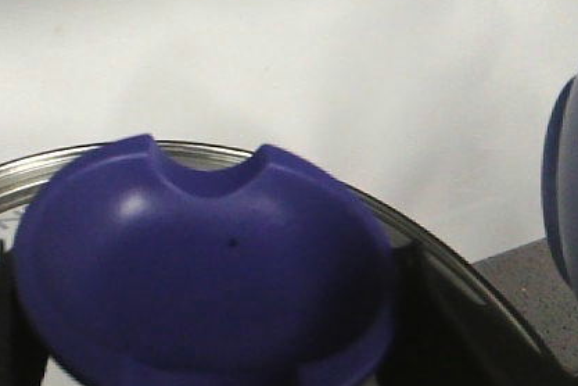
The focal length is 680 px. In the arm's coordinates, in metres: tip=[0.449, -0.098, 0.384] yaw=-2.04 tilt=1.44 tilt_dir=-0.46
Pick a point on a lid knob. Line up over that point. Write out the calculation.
Lid knob: at (205, 297)
Where the gripper would land: (216, 290)
Offset right in the image ~ -0.001 m
Offset up in the image ~ -0.004 m
Image right, in the arm's axes = (cos(yaw), sin(yaw)) = (cos(-2.04), sin(-2.04)) = (-0.452, -0.892)
Image up, in the arm's axes = (-sin(yaw), cos(yaw)) = (0.892, -0.452)
Move = offset right * image right + offset up * image up = -0.001 * (-0.452, -0.892) + (-0.004) * (0.892, -0.452) = (-0.003, 0.003) m
Target = tip + move = (0.449, -0.098) + (-0.003, 0.003) = (0.446, -0.095) m
Length of the move = sqrt((-0.003)**2 + 0.003**2) = 0.004 m
Lined up before moving (within 0.02 m)? 0.004 < 0.02, so yes
